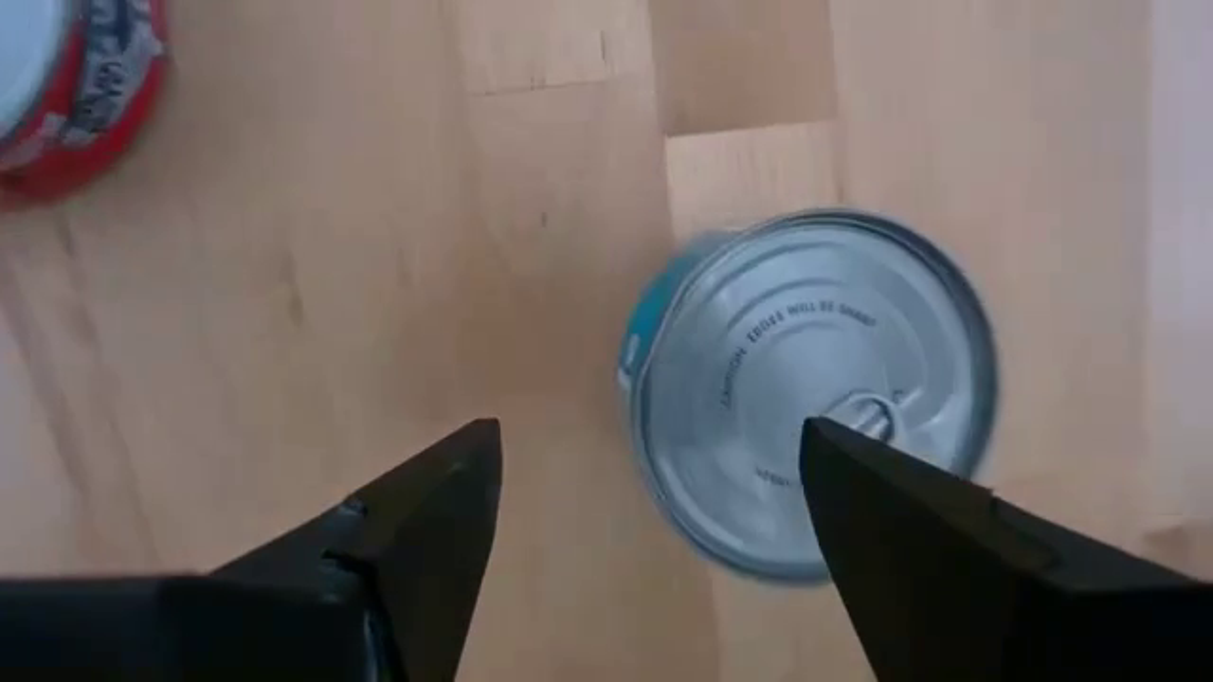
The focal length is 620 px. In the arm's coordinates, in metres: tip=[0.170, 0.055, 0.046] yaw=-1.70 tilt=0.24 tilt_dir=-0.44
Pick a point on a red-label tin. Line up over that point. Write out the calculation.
Red-label tin: at (72, 135)
Going straight down, the gripper lands at: (629, 383)
Offset right in the picture: about -0.114 m
Offset up in the picture: about 0.058 m
Picture right, in the arm's axes = (cos(yaw), sin(yaw)) = (cos(-1.70), sin(-1.70)) = (-0.129, -0.992)
Picture up, in the arm's axes = (-sin(yaw), cos(yaw)) = (0.992, -0.129)
Move = offset right * picture right + offset up * picture up = -0.114 * (-0.129, -0.992) + 0.058 * (0.992, -0.129) = (0.072, 0.106) m
New position = tip + move = (0.170, 0.055) + (0.072, 0.106) = (0.242, 0.161) m
Length of the move = sqrt(0.072^2 + 0.106^2) = 0.128 m
Lined up already (within 0.02 m)? 0.128 >= 0.02, so no
